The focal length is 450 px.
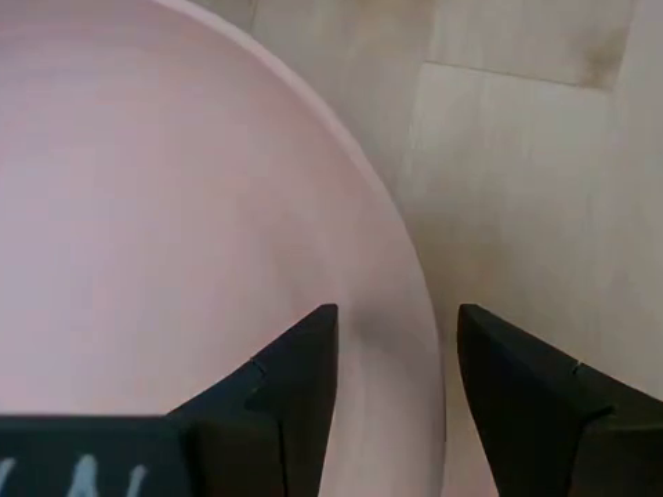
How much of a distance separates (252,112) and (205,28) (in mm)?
23

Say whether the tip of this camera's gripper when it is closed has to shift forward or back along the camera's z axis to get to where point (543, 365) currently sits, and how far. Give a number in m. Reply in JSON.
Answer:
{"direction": "back", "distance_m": 0.038}

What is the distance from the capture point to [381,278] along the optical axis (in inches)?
4.36

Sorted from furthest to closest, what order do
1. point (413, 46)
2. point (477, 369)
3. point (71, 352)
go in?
point (71, 352)
point (413, 46)
point (477, 369)

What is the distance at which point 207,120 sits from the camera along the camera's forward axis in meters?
0.12

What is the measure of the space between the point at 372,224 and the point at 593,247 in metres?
0.05

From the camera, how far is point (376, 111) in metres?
0.12

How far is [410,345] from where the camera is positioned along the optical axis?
0.11m

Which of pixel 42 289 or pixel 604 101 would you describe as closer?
pixel 604 101

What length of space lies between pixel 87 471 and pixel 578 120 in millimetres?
116

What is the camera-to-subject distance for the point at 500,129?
0.11 metres

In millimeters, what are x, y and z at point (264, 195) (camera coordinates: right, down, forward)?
(-17, -14, 119)

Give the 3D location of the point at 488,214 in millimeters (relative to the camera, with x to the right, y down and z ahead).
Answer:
(39, -8, 110)

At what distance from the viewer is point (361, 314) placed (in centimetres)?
11.3

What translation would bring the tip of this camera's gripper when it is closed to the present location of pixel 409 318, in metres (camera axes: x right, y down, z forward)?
(0.002, -0.003, 0.000)

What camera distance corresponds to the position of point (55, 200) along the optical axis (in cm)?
13.2

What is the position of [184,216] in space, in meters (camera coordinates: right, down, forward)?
(-0.040, -0.009, 0.125)

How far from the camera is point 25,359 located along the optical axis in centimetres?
13.7

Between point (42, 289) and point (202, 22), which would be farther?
point (42, 289)

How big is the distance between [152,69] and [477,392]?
11.2cm

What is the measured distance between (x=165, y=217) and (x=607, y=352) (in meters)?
0.12

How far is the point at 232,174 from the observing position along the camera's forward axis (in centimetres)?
12.0

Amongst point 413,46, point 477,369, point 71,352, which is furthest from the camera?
point 71,352

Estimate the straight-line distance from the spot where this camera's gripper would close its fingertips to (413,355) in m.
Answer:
0.007

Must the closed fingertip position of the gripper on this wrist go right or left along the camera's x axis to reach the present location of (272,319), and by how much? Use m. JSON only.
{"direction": "left", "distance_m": 0.033}

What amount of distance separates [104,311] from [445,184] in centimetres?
10.2

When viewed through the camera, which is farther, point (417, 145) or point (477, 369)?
point (417, 145)
